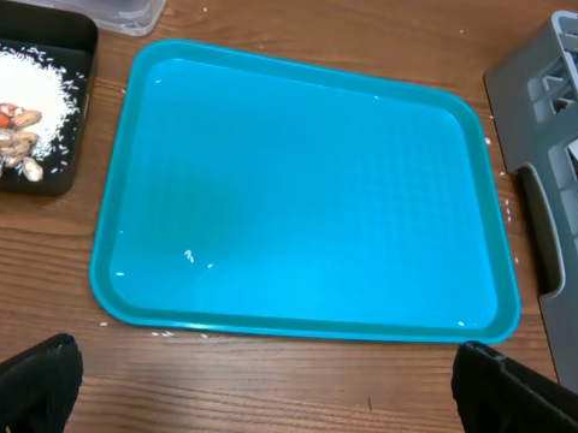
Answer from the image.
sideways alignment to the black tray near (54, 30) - left by 0.212 meters
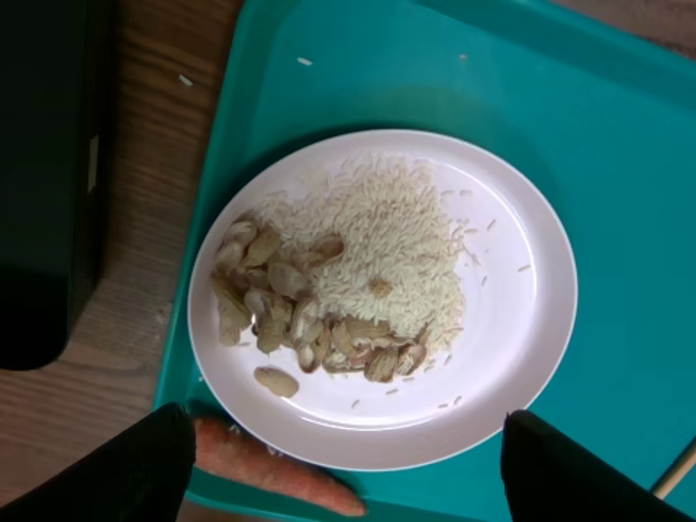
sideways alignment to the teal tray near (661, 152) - right by 0.149 meters
